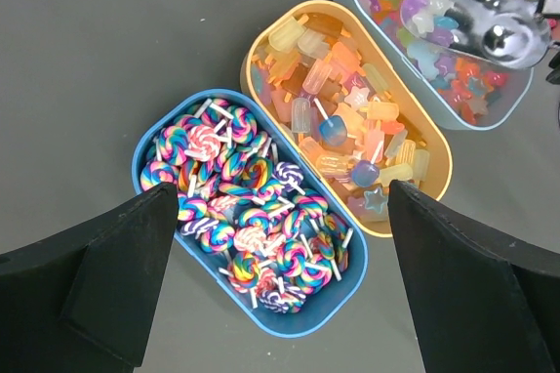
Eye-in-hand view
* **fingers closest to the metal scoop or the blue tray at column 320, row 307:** The blue tray.
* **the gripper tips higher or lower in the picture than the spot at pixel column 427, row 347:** Higher.
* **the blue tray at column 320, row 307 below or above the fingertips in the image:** Below.
